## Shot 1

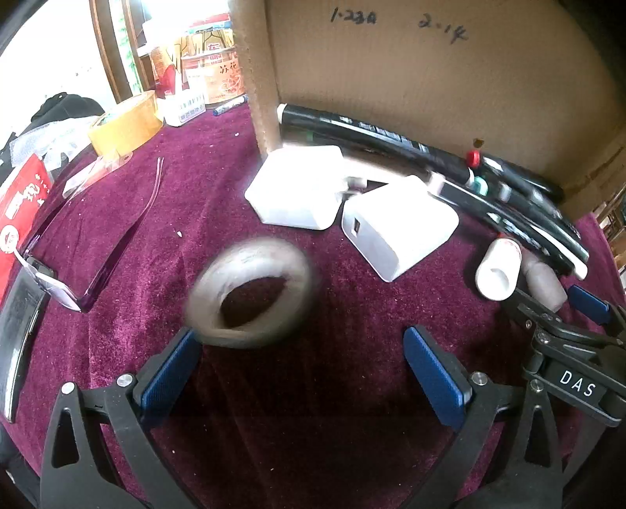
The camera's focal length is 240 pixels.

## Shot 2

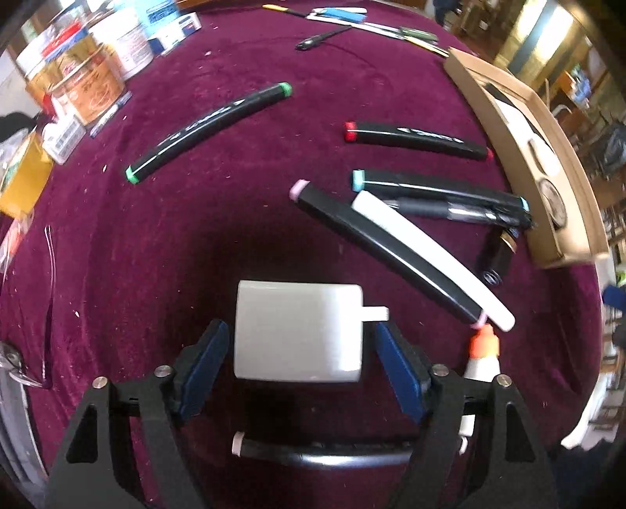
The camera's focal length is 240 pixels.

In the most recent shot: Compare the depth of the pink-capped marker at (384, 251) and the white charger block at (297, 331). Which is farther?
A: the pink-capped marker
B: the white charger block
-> A
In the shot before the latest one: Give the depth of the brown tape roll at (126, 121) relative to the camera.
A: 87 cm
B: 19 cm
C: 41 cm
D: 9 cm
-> B
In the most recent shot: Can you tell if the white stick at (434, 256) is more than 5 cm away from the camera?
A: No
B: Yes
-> B
